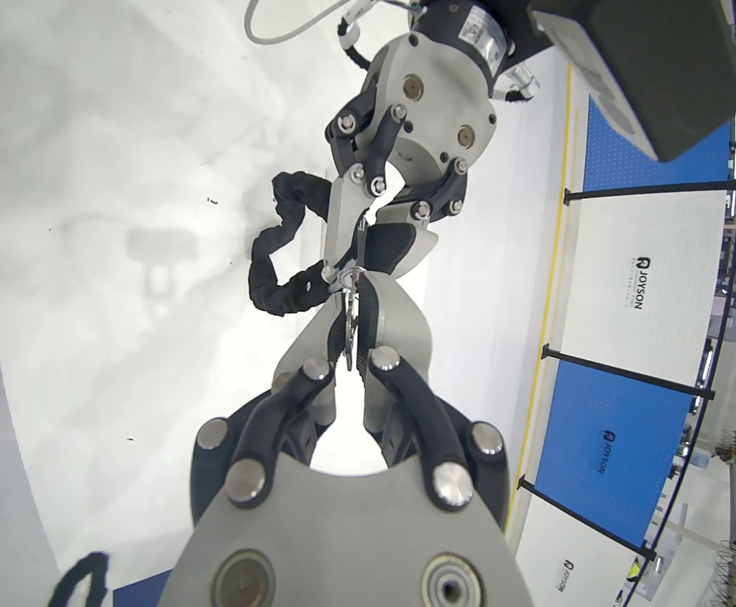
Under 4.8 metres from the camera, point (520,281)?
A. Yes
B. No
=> A. Yes
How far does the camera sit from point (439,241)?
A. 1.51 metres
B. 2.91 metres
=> A. 1.51 metres
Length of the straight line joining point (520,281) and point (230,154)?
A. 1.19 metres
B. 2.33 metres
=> B. 2.33 metres
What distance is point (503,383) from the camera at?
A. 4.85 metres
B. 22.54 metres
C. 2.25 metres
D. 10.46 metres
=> C. 2.25 metres
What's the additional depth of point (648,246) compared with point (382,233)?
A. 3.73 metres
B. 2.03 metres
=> B. 2.03 metres
